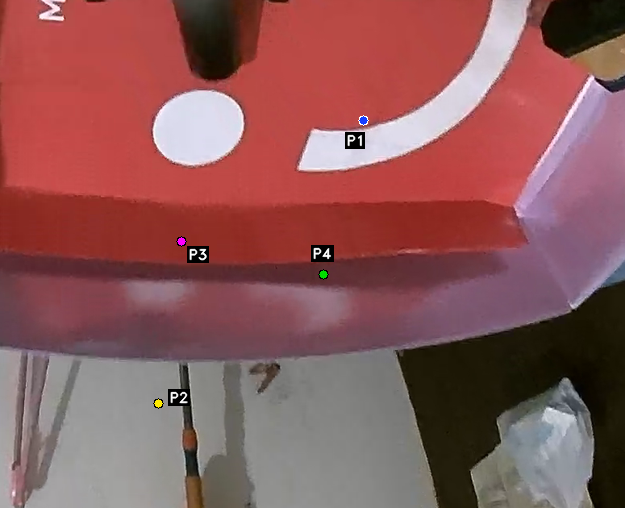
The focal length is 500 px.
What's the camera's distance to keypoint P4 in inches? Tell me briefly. Seen from the camera, keypoint P4 lies at a depth of 8.0 inches.
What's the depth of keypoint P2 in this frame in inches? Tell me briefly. In camera coordinates, keypoint P2 has a depth of 47.5 inches.
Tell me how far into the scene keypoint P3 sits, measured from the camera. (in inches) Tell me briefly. In this image, the depth of keypoint P3 is roughly 7.1 inches.
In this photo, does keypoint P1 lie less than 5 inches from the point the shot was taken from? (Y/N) N
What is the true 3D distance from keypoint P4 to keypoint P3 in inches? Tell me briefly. The straight-line distance between keypoint P4 and keypoint P3 is 2.3 inches.
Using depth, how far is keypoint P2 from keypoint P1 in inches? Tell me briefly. The direct distance between keypoint P2 and keypoint P1 works out to 46.6 inches.
